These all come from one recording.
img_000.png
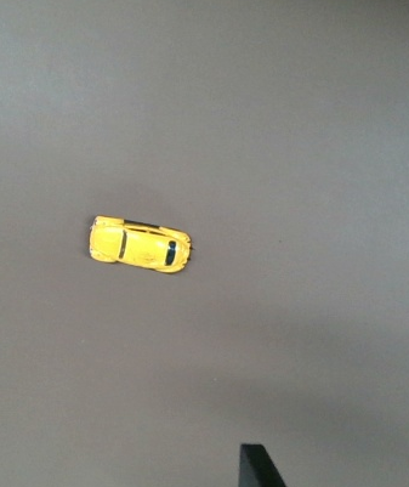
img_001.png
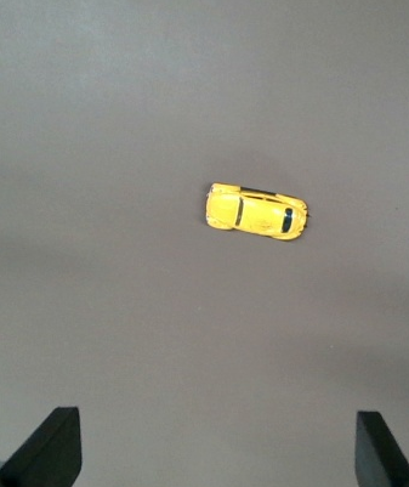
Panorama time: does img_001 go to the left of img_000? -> Yes.
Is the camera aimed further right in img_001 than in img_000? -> No.
